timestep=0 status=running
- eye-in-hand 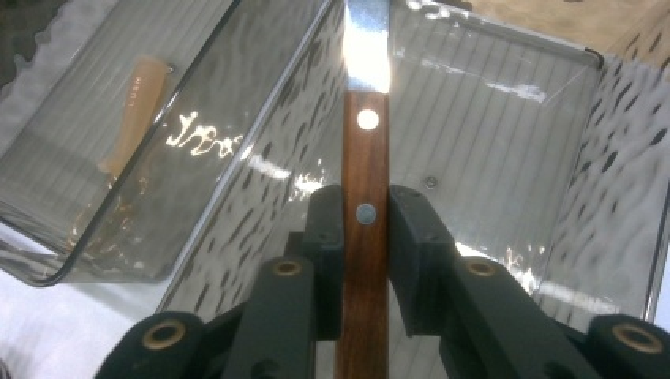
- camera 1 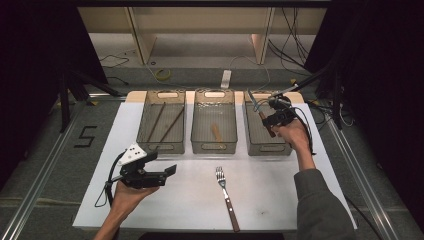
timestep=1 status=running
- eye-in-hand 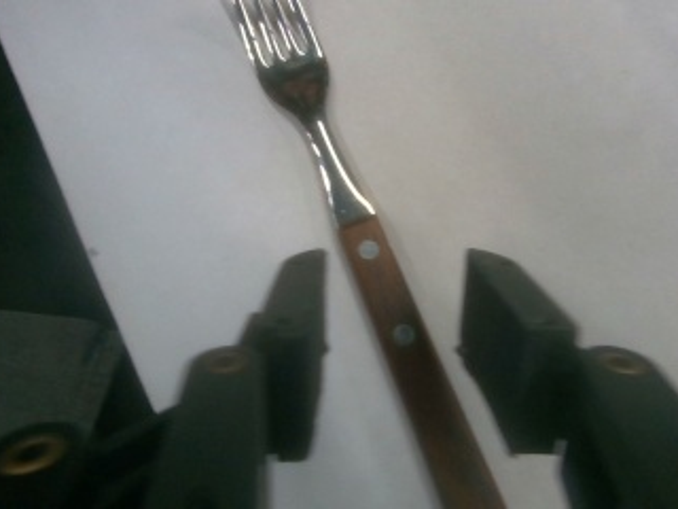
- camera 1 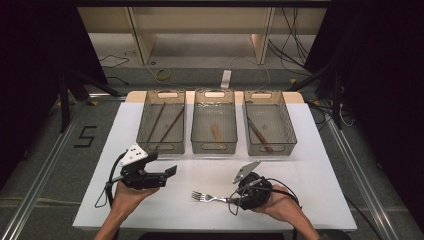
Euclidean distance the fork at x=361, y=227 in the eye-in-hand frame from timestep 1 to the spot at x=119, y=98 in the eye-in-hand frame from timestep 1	100 millimeters
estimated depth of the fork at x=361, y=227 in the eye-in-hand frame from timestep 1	146 millimeters
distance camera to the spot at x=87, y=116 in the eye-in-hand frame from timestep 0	235 millimeters
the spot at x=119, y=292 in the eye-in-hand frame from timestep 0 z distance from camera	202 millimeters
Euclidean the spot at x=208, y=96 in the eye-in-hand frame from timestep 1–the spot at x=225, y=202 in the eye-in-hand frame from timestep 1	40 millimeters
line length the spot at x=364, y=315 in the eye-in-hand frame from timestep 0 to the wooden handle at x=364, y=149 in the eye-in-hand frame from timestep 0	42 millimeters
